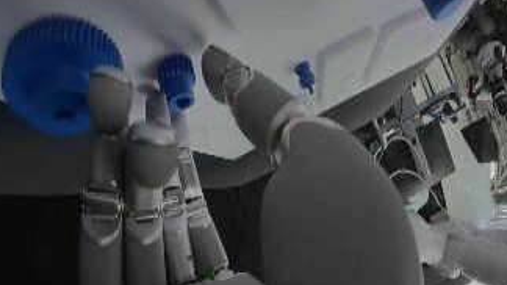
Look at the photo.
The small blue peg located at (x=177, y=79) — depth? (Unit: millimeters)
105
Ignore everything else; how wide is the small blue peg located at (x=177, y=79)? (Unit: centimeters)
1.8
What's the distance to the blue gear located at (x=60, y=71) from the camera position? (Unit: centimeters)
6.6
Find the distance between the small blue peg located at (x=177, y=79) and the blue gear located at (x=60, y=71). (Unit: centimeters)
5.7
